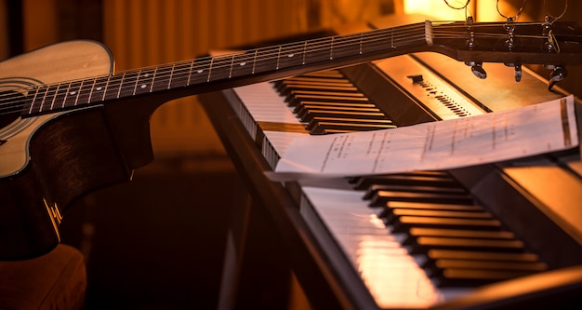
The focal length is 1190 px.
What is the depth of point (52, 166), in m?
1.326
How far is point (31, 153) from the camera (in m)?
1.272
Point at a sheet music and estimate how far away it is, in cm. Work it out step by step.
Location: (434, 143)
Opposite edges: (275, 168), (574, 124)
Span in the image = √((574 - 275)² + (168 - 124)²) = 302 px
True span ≈ 28.0 cm
Distance = focal length · true span / span in the image = 1190 · 28.0 / 302 = 110.3 cm
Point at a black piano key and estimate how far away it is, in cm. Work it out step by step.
Location: (490, 265)
Opposite edges: (434, 263), (547, 266)
Span in the image = √((547 - 434)² + (266 - 263)²) = 113 px
True span ≈ 9.2 cm
Distance = focal length · true span / span in the image = 1190 · 9.2 / 113 = 96.9 cm
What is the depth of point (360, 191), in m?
1.109
